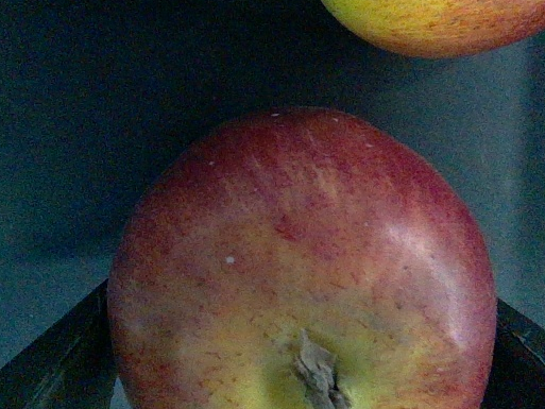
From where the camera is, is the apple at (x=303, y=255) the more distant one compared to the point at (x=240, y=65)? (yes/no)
No.

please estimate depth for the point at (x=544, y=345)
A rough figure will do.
~3 in.

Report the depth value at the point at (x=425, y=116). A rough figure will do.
~5 in.

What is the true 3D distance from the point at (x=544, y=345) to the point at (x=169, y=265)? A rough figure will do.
~3 in.

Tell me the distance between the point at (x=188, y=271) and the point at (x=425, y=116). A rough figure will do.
~4 in.

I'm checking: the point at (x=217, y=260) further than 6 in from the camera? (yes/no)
No.

